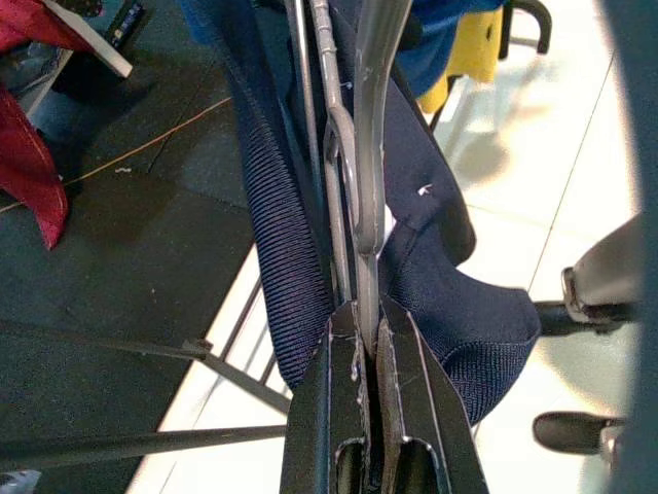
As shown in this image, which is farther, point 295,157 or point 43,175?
point 43,175

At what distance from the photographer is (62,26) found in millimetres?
966

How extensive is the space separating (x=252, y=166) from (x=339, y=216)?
3.9 cm

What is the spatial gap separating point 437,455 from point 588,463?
2.414 ft

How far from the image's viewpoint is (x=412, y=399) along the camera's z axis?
70mm

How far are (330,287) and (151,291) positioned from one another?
0.999 meters

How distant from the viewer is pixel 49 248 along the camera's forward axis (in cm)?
118.6

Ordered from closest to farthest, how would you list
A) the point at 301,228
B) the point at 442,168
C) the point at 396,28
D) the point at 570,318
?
the point at 396,28
the point at 301,228
the point at 442,168
the point at 570,318

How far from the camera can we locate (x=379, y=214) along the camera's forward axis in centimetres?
8.5

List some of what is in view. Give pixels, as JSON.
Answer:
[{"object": "hanger", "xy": [359, 154]}]

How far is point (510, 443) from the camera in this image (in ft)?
2.187

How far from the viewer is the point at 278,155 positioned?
128mm

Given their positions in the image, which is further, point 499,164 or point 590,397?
point 499,164

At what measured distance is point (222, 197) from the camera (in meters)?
1.012

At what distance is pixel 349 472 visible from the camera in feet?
0.208

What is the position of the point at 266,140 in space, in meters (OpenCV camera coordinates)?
(-0.021, -0.033, 0.132)

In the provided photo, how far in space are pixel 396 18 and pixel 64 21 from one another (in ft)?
3.956

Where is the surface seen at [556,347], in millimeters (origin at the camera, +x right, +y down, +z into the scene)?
(375, 171, 695)
